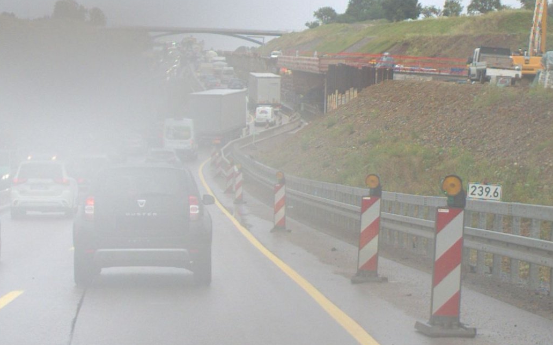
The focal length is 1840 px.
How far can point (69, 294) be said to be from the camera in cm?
2270

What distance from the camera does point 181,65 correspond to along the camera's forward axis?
2304 cm

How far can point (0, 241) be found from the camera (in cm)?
2632

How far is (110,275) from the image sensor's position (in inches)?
902

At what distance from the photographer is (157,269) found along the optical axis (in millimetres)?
23153

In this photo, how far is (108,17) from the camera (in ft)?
75.3

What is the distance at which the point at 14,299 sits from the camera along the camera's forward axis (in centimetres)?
2096

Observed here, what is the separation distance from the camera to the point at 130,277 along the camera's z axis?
23.0 m
